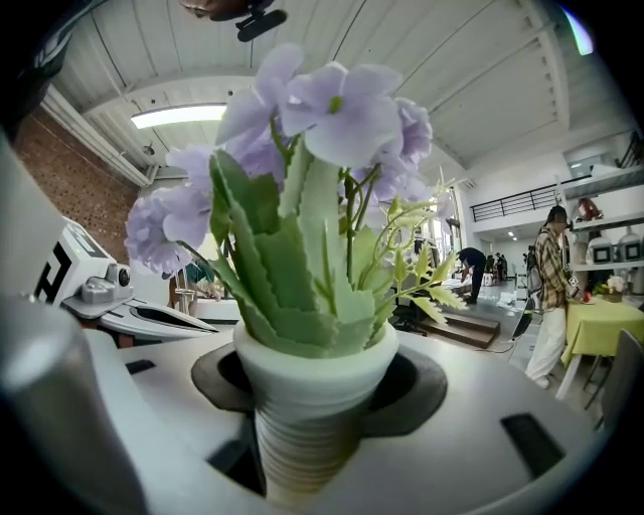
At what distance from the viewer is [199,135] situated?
1.457m

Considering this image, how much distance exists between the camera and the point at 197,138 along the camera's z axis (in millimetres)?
1495

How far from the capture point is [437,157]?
6.207ft

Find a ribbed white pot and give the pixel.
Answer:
[310, 402]
